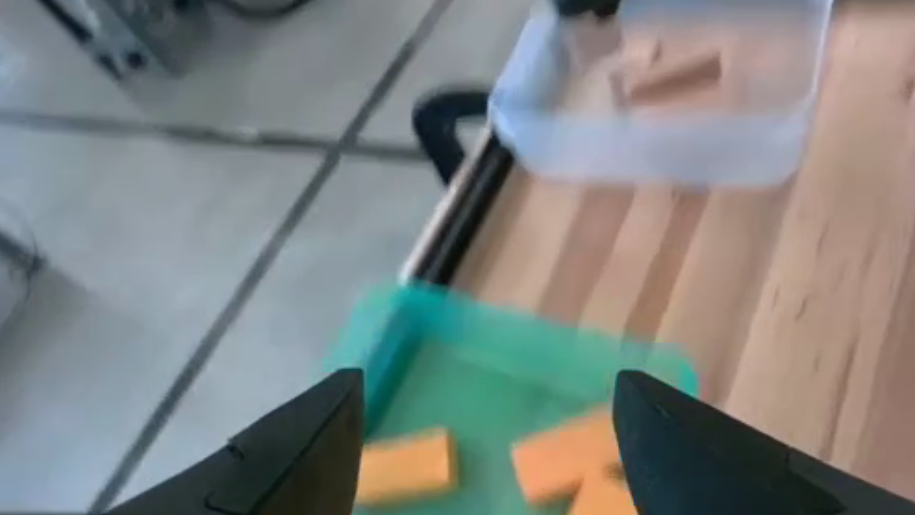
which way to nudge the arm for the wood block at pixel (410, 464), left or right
left
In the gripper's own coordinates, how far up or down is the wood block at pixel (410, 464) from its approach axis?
down: 143 mm
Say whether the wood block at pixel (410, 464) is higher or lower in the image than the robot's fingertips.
lower
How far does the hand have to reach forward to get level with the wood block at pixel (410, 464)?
181 mm
